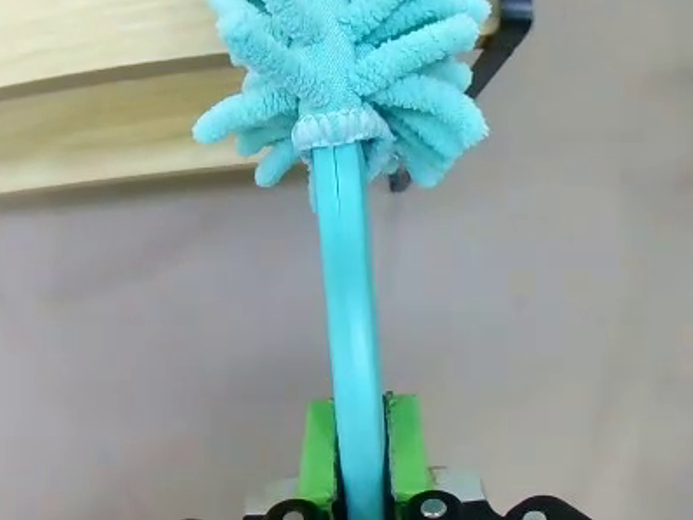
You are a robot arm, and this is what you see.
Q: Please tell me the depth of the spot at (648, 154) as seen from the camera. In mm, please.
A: 552 millimetres
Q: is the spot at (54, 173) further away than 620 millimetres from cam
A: no
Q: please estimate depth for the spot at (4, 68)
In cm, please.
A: 18.7 centimetres
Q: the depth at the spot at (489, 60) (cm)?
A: 21.4 centimetres
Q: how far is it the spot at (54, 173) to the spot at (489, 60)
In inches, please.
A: 11.0 inches
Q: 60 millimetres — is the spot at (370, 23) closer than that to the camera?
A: no
